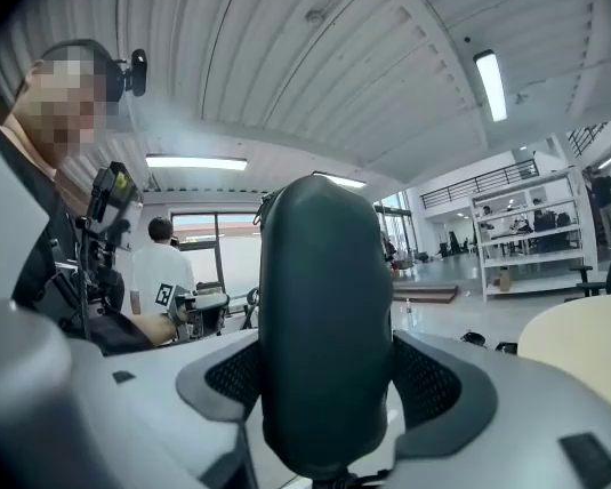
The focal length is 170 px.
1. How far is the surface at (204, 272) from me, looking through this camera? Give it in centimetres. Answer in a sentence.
The surface at (204, 272) appears at a camera distance of 350.0 centimetres.
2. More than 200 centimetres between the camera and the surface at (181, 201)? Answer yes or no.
Yes.
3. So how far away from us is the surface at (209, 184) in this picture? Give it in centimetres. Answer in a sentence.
The camera sees the surface at (209, 184) at a depth of 300.3 centimetres.
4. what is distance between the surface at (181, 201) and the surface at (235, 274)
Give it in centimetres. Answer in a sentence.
Measured in 3D, the distance from the surface at (181, 201) to the surface at (235, 274) is 186.7 centimetres.
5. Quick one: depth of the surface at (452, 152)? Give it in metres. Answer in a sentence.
The range from the camera to the surface at (452, 152) is 2.426 metres.
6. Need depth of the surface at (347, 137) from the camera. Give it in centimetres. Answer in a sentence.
Relative to the camera, the surface at (347, 137) sits at a depth of 221.1 centimetres.
